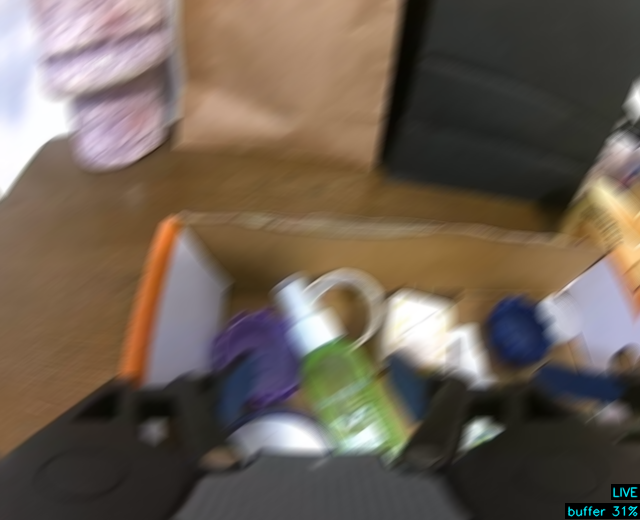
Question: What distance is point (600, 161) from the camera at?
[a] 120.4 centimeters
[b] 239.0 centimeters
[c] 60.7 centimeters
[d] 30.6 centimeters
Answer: [d]

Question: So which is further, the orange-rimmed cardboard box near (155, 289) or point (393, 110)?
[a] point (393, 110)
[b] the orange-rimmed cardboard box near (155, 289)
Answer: [a]

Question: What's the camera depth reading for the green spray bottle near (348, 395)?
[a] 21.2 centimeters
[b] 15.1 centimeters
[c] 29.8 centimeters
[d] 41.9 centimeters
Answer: [b]

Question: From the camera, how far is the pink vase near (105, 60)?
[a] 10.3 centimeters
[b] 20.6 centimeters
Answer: [b]

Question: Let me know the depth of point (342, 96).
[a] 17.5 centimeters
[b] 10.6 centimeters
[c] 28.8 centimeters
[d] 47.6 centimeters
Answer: [c]

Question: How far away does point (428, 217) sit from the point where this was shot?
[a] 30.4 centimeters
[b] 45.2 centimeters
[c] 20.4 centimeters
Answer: [a]

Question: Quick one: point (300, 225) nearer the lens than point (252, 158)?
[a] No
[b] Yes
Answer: [b]

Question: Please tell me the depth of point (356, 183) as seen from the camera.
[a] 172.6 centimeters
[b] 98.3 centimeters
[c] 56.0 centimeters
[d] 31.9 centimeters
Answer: [d]

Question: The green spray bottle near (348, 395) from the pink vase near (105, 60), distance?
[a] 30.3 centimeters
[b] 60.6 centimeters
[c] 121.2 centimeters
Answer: [a]

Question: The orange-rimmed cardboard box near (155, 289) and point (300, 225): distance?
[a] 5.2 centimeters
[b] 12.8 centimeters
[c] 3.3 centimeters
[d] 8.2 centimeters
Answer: [d]

